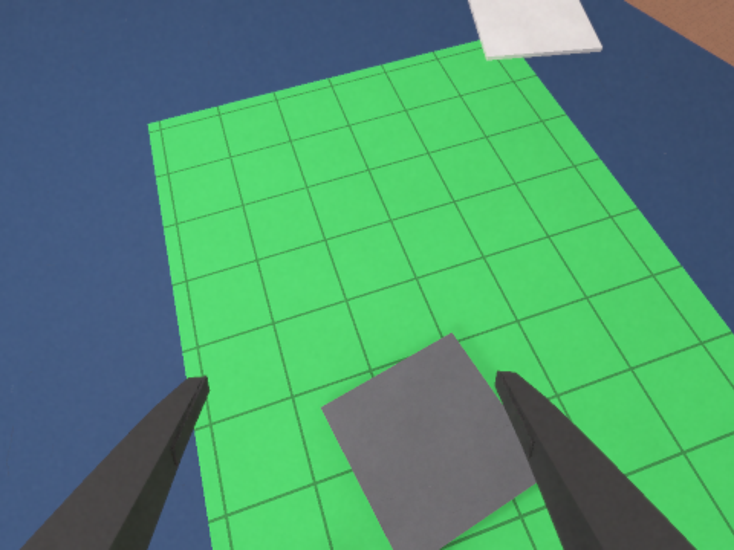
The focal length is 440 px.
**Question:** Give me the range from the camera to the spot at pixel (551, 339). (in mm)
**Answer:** About 292 mm

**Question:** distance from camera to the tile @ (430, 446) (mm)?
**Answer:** About 258 mm

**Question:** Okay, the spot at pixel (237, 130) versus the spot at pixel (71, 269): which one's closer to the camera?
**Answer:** The spot at pixel (71, 269)

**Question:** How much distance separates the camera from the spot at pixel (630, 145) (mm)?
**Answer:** About 366 mm

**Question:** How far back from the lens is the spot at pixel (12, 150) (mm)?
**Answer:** About 375 mm

